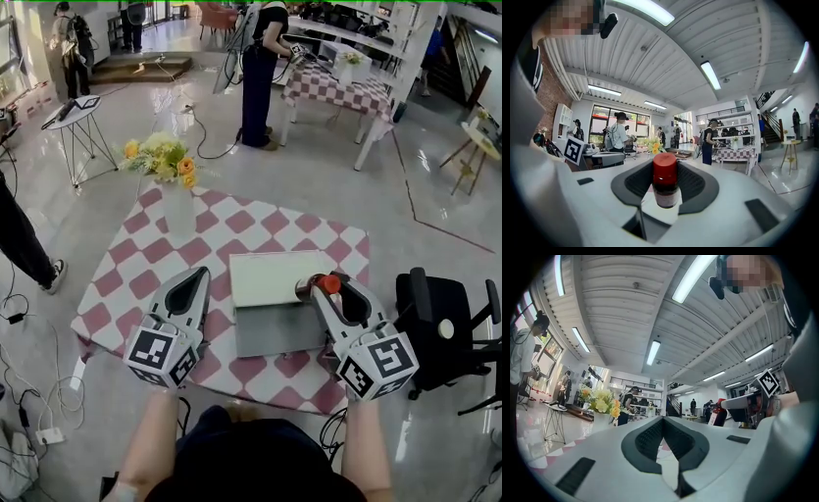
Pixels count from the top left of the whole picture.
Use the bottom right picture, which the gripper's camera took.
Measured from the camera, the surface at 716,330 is one hundred fifty-four centimetres away.
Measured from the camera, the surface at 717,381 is four hundred eighty-six centimetres away.
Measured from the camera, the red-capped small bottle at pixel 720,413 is seventeen centimetres away.
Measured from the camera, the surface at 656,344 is one hundred eighty-one centimetres away.
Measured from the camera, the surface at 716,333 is one hundred sixty-three centimetres away.
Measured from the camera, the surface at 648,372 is four hundred twenty centimetres away.
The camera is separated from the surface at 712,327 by one hundred fifty-one centimetres.
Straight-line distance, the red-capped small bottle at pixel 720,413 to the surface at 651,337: two hundred thirty-eight centimetres.
